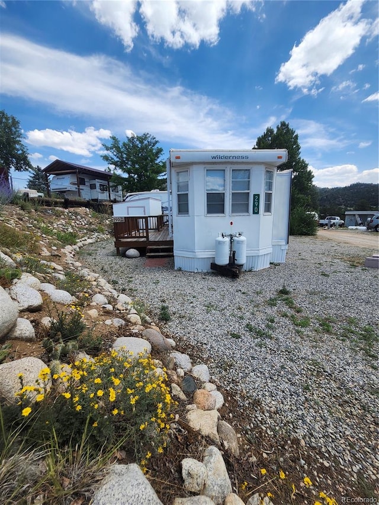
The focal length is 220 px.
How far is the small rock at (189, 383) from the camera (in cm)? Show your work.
Edge pixels: (188, 374), (188, 394)
True size ~ 21.9 cm
Size in pixels = 394 - 374 = 20 px
Distance = focal length * true size / size in pixels = 220 * 21.9 / 20 = 240.9 cm
